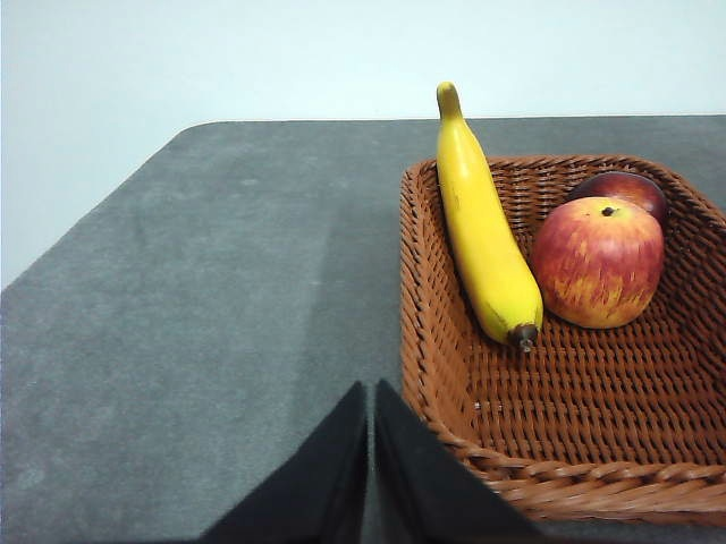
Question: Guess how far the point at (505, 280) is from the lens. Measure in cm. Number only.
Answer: 28

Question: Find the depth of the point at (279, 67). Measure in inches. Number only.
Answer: 26

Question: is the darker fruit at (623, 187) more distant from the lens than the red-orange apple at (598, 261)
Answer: Yes.

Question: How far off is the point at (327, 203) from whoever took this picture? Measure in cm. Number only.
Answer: 48

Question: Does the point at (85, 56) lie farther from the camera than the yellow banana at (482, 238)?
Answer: Yes.

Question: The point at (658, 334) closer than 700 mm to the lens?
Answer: Yes.

